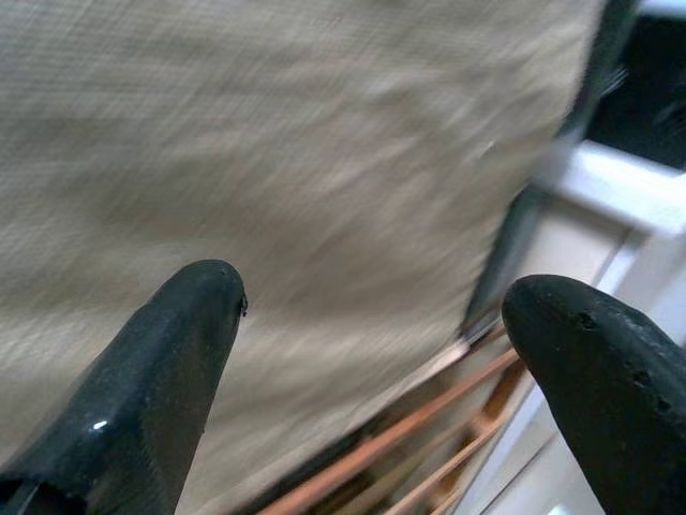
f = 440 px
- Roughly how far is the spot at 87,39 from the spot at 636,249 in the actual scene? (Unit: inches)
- 19.1 inches
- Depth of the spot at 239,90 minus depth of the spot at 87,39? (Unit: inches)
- 1.0 inches
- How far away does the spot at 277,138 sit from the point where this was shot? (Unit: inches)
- 5.1 inches
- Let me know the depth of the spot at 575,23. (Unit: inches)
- 8.2 inches
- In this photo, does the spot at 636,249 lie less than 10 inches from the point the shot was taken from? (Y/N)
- N
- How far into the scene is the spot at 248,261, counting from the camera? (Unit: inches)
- 5.9 inches
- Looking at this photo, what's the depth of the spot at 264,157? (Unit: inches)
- 5.1 inches
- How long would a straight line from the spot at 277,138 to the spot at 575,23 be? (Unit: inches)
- 6.9 inches
